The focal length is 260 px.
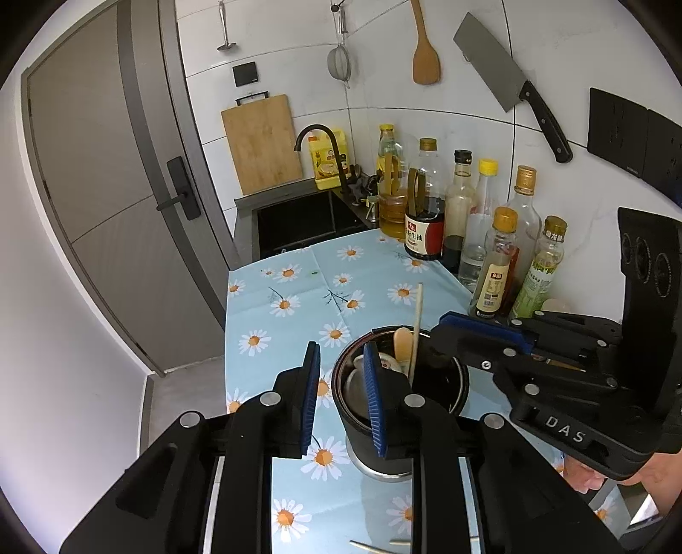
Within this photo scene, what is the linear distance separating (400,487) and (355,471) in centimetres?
5.8

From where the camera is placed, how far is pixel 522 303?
33.9 centimetres

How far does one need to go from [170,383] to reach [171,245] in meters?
0.974

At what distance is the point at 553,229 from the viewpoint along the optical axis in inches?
10.04

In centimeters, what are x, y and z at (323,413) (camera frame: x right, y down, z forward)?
(-2.6, 17.6, 33.1)

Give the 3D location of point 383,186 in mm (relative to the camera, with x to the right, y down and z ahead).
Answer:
(98, -238, 602)

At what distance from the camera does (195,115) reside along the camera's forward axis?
2.391 feet

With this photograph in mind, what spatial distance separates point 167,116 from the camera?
691mm

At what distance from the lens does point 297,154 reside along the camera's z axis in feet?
3.094

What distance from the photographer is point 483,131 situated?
0.360 metres

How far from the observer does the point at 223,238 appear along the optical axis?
1081 mm

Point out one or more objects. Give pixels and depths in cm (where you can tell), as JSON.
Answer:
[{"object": "chopstick", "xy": [416, 328]}, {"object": "daisy tablecloth", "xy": [299, 298], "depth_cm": 52.1}, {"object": "black utensil holder", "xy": [456, 390], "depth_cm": 17.9}]

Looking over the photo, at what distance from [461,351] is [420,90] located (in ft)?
1.961

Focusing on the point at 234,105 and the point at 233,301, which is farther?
the point at 234,105

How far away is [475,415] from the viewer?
0.945 feet

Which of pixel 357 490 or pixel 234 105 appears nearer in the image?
pixel 357 490

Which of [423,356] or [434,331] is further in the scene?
[423,356]

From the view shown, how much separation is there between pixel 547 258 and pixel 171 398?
6.075 ft
